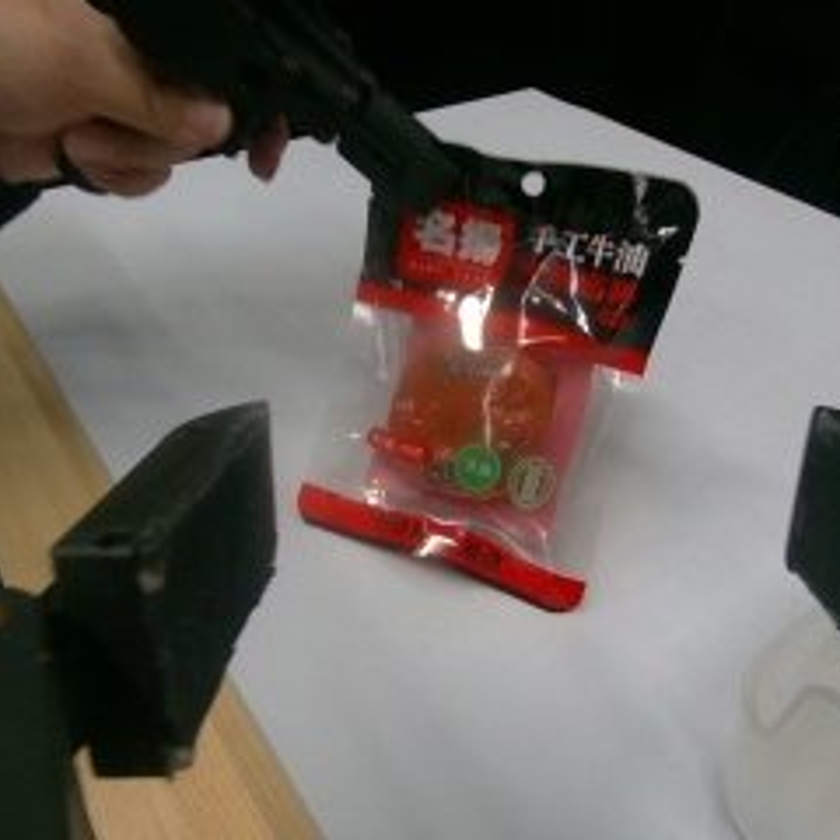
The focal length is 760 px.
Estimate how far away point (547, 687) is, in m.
0.253
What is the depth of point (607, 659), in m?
0.262
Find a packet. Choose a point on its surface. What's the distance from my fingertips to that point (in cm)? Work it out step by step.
Where the fingertips would meet: at (517, 464), depth ≈ 11.2 cm
Packet: at (516, 281), depth ≈ 27.8 cm
Ahead = object depth − fingertip depth = 27.8 − 11.2 = 16.6 cm
Right of the fingertips ≈ 1.3 cm
Down from the fingertips ≈ -5.7 cm
Distance = √(ahead² + right² + down²) = √(16.6² + 1.3² + (-5.7)²) = 17.6 cm
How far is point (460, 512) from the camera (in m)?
0.293
